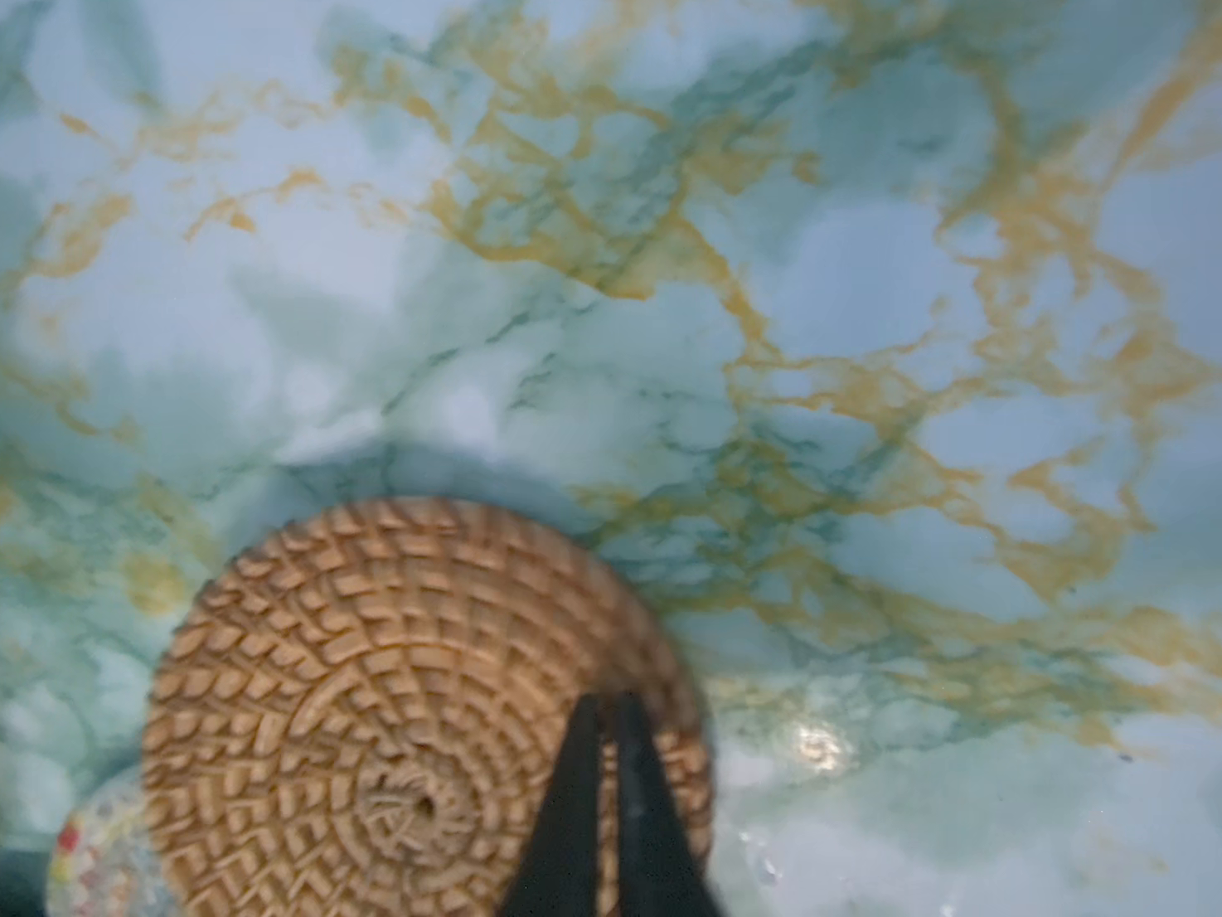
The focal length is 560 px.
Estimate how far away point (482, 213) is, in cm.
9.1
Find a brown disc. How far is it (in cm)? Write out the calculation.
Position in the image: (380, 666)
Edge pixels: (150, 707), (697, 707)
Size in the image = 697 - 150 = 547 px
Real size ≈ 9.8 cm
Depth = focal length · real size / size in the image = 560 · 9.8 / 547 = 10.0 cm
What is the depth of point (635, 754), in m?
0.08
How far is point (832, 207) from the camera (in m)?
0.08
